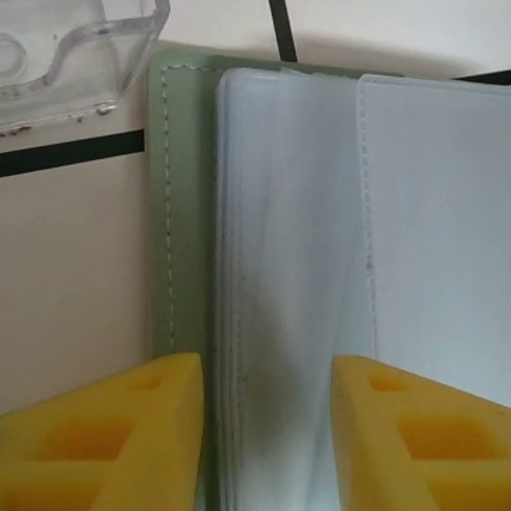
[request] Toward which side of the image, left or right, must the card holder seen at (445, 232) move to be horizontally centred?
[reply] left
[request] Moving the gripper 6 centimeters ahead, are its fingertips left short of the card holder seen at (445, 232)? True or false?
[reply] false
